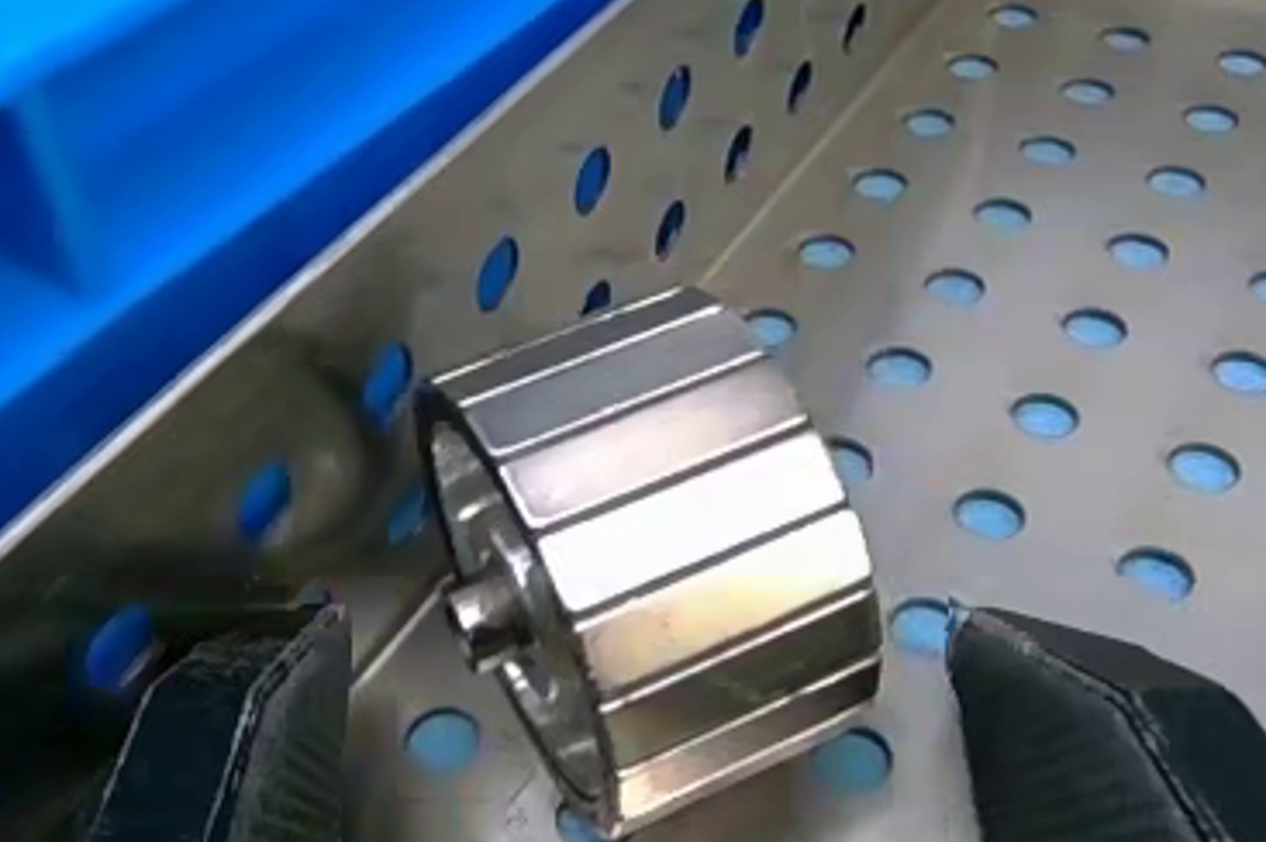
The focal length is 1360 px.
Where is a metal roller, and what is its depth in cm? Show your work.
Pixel: (664, 574)
Edge pixels: (545, 339), (750, 772)
Apparent size = √((750 − 545)² + (772 − 339)²) = 479 px
True size ≈ 3.4 cm
Distance = focal length × true size ÷ apparent size = 1360 × 3.4 ÷ 479 = 9.7 cm
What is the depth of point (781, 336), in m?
0.14
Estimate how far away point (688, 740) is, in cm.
9.2
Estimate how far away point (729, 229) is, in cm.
15.0
